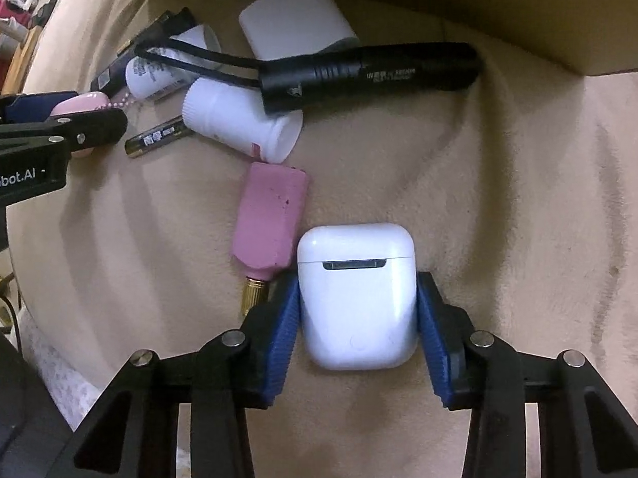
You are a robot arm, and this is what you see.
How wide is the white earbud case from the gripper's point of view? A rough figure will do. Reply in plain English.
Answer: About 40 millimetres.
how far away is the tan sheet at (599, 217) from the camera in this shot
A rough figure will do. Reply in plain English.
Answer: I'd estimate 111 millimetres.
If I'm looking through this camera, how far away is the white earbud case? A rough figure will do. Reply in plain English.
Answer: About 105 millimetres.
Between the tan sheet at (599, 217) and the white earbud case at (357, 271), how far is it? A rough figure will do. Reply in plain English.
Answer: Around 109 millimetres.
